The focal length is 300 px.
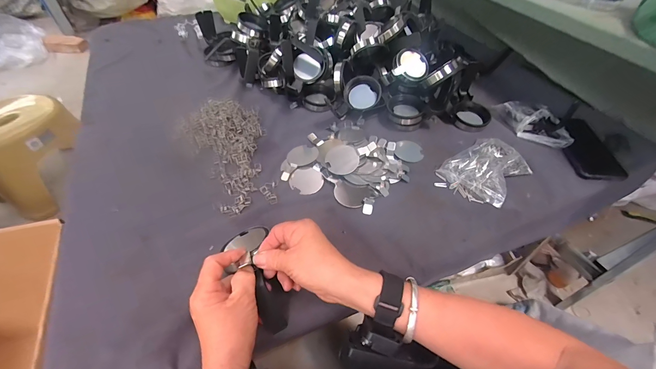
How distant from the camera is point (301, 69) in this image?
2.061 ft

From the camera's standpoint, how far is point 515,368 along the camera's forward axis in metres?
0.268

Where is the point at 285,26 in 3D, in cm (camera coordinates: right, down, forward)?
(-9.3, -34.6, 66.9)

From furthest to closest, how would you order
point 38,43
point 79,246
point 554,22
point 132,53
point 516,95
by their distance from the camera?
1. point 38,43
2. point 132,53
3. point 516,95
4. point 554,22
5. point 79,246

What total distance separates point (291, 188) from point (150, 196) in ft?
0.704

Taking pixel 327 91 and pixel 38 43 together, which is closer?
pixel 327 91

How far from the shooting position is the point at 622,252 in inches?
31.82

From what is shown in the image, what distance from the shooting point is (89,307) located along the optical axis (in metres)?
0.357

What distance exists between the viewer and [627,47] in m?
0.444

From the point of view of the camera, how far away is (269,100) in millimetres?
634

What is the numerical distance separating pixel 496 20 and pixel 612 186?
40.8cm

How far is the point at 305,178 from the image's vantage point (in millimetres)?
499

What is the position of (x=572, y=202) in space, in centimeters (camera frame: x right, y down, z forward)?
(40.0, 2.9, 49.7)

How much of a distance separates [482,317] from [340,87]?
0.475 meters

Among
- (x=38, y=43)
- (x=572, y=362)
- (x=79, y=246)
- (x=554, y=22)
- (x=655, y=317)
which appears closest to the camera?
(x=572, y=362)

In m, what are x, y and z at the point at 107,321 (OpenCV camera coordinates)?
(-0.251, 0.156, 0.347)

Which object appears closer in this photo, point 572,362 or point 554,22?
point 572,362

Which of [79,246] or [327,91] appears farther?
[327,91]

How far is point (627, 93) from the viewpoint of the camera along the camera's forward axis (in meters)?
0.531

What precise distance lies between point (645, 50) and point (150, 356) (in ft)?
2.422

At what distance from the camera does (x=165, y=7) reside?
1.947 meters

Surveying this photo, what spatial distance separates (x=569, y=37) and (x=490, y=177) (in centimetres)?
28.1

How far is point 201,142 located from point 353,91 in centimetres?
31.3
